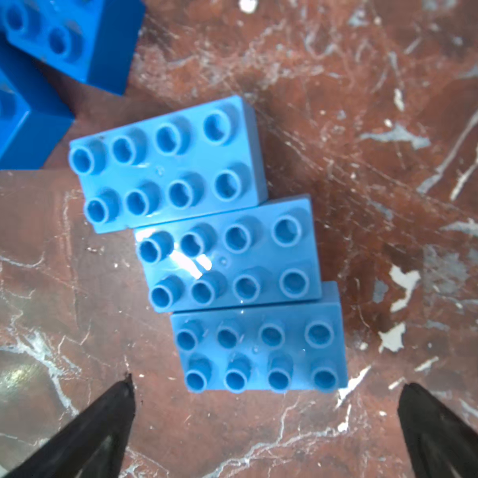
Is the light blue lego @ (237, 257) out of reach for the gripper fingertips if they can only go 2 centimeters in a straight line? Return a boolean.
True

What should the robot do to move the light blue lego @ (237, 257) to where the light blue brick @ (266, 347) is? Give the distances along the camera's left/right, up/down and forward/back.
1.0 centimeters to the right, 3.1 centimeters down, 0.6 centimeters forward

